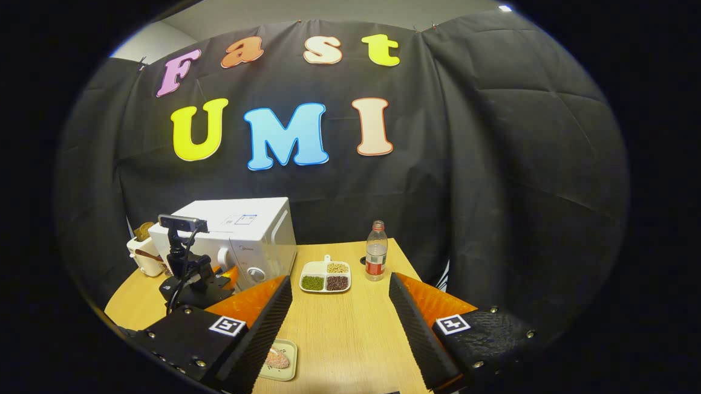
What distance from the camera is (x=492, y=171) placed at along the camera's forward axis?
1.778ft

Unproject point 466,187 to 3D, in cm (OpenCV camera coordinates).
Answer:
(43.8, -4.3, 63.8)

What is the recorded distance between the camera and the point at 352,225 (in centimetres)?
84.1

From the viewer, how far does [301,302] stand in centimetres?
44.4

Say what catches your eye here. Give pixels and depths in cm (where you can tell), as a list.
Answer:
- clear bottle (377, 251)
- table (345, 332): 34.7 cm
- small tray (289, 371)

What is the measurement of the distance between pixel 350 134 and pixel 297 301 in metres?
0.705

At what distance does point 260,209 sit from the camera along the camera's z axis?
20.55 inches

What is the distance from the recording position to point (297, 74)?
0.654 meters

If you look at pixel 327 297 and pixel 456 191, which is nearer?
pixel 327 297

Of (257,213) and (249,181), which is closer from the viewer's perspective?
(257,213)

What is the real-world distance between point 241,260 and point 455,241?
0.756 metres

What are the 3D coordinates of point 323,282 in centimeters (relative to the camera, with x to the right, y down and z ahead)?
(-7.8, 28.8, 51.7)

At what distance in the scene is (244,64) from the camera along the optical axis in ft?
1.909

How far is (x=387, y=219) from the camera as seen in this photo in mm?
854

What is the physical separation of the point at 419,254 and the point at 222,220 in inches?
34.70

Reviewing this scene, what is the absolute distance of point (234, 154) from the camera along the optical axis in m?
0.685

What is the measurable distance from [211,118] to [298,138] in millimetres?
430
